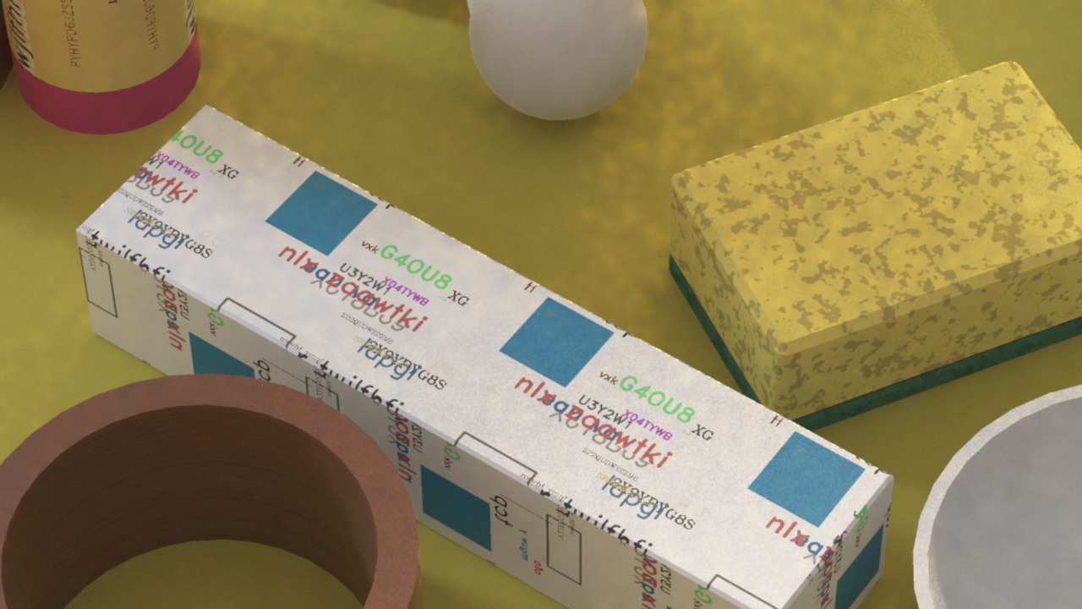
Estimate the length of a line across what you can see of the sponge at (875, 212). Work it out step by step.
Physical size ≈ 6.5 cm
Edge pixels: (843, 116), (934, 387)
Size in the image = √((934 − 843)² + (387 − 116)²) = 286 px
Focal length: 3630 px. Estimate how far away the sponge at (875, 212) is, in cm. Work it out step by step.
Distance from the camera = focal length × physical size ÷ size in the image = 3630 × 6.5 ÷ 286 = 82.5 cm
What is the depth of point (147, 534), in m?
0.786
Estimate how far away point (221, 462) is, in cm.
77.1
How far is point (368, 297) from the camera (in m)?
0.788
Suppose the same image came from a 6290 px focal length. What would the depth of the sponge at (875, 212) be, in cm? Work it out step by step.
Distance from the camera = focal length × physical size ÷ size in the image = 6290 × 6.5 ÷ 286 = 143.0 cm
